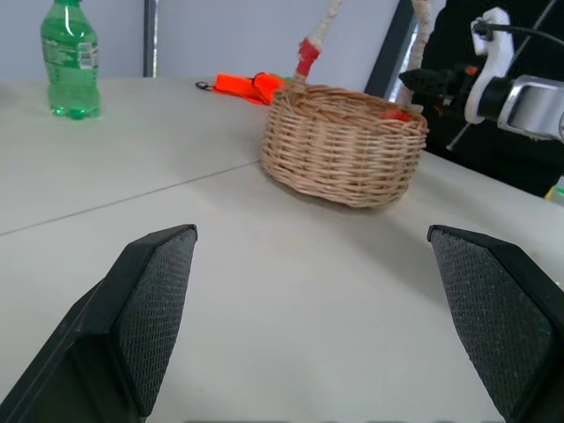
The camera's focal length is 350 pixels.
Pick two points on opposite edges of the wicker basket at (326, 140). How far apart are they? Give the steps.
True size ≈ 17.6 cm
Endpoints: (268, 122), (415, 169)
Size in pixels = √((415 - 268)² + (169 - 122)²) = 154 px
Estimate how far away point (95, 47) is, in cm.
43.8
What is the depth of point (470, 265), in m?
0.081
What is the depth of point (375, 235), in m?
0.360
